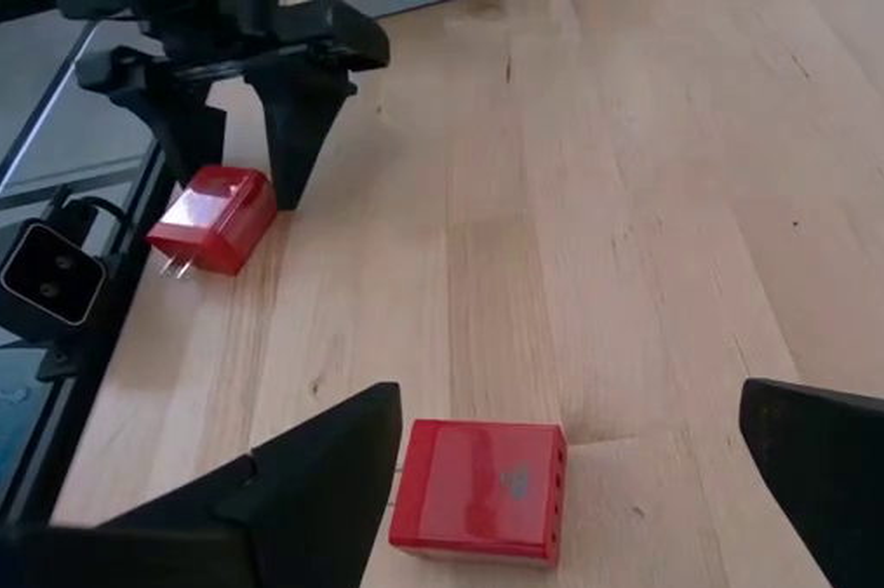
<question>Tell me the sideways distance I'd have to cover to line up with the red plug block at (207, 232).
[1] right 18cm
[2] left 18cm</question>
<answer>[2]</answer>
<question>Move the jaws to point at the red plug-like block at (482, 481): how far each way?
[1] left 3cm, then up 7cm
[2] right 3cm, then down 7cm
[3] right 3cm, then up 7cm
[4] left 3cm, then down 7cm</question>
<answer>[4]</answer>
<question>How far does the red plug block at (207, 232) lie from the point of view of this shot?
[1] 3cm
[2] 7cm
[3] 14cm
[4] 30cm</question>
<answer>[4]</answer>
<question>Tell me the along-axis distance from the gripper's tips to the red plug-like block at (482, 481).
[1] 6cm
[2] 54cm
[3] 27cm
[4] 13cm</question>
<answer>[1]</answer>
